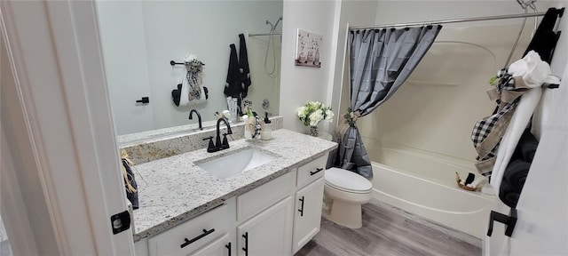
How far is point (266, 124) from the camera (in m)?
1.660
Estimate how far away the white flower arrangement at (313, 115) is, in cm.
209.2
